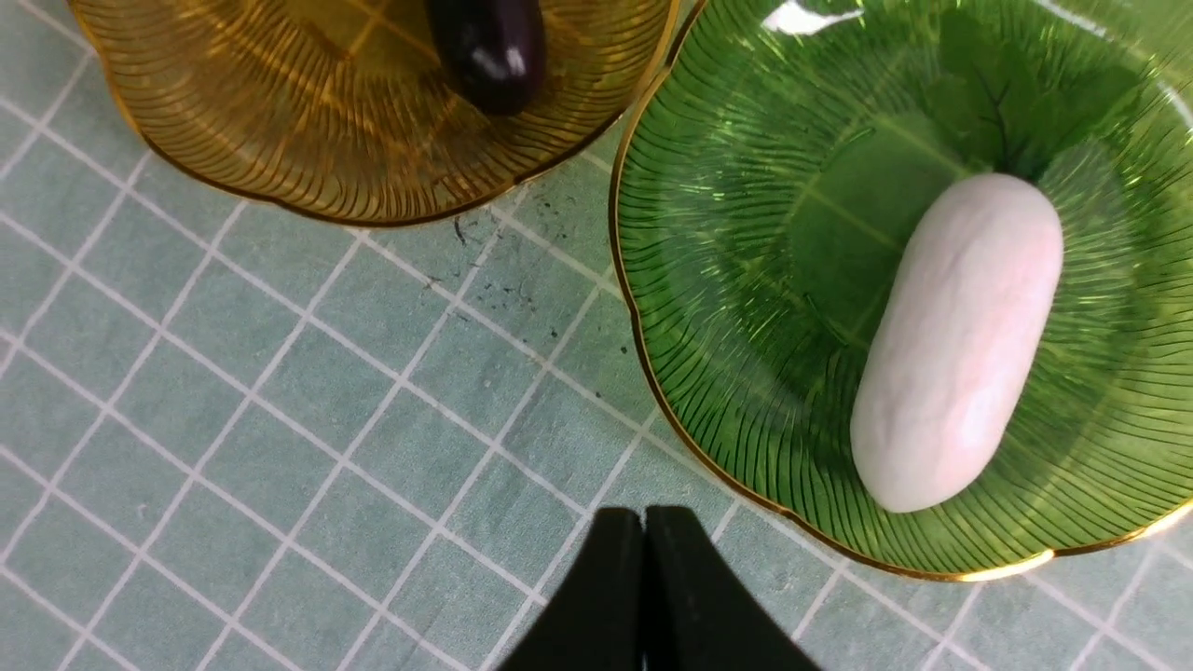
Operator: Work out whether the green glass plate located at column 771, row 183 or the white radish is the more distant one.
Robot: the green glass plate
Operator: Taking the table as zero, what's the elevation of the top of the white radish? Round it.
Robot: 2 in
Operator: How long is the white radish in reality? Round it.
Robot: 5 in
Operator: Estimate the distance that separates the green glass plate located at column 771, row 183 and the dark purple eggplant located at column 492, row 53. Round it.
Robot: 5 in
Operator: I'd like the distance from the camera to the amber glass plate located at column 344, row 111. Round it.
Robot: 14 in
